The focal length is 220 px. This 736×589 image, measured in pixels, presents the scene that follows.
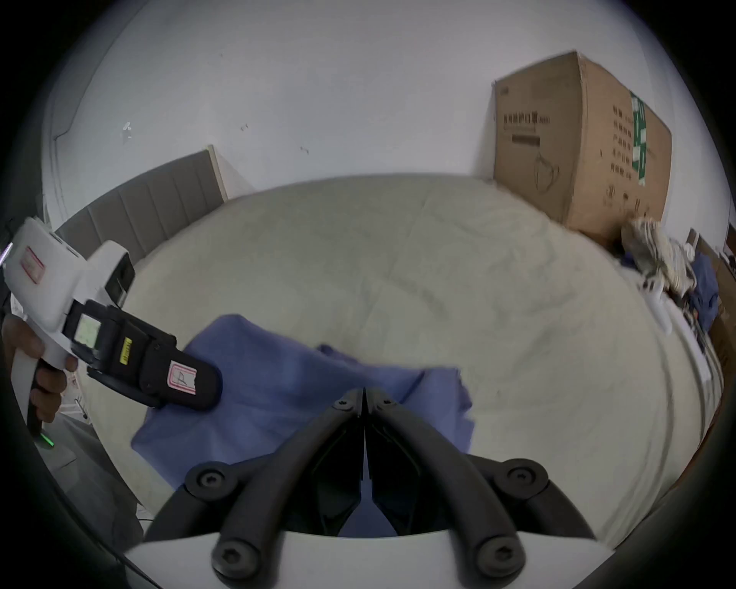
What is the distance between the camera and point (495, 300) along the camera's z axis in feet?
0.734

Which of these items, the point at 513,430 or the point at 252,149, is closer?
the point at 513,430

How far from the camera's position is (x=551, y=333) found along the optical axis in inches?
6.91

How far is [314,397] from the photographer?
145 millimetres

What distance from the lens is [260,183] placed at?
3.511 ft

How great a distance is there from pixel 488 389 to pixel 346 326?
0.478 feet

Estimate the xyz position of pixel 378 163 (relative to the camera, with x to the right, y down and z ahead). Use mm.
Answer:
(50, -632, 926)

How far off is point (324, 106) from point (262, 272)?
0.966m

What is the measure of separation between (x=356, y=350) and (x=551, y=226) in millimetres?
523

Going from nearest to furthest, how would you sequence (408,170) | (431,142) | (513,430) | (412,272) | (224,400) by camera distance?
(513,430) → (224,400) → (412,272) → (431,142) → (408,170)

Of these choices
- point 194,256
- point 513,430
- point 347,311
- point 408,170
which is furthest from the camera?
point 408,170

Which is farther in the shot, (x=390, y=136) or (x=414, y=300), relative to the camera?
(x=390, y=136)

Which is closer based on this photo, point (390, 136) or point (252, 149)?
point (390, 136)

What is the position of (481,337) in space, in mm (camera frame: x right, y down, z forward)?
(108, 40, 188)

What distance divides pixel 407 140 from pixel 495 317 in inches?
37.88

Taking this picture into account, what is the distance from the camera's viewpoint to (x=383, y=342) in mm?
199

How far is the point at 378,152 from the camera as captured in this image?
2.915 ft

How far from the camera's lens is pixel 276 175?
1.032 m

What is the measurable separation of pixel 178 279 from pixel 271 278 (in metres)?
0.274

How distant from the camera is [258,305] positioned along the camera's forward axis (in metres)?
0.259

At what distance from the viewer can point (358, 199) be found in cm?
57.0

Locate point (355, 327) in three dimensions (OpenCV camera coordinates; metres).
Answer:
(-0.013, 0.032, 0.216)

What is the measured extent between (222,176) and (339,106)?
76.4cm
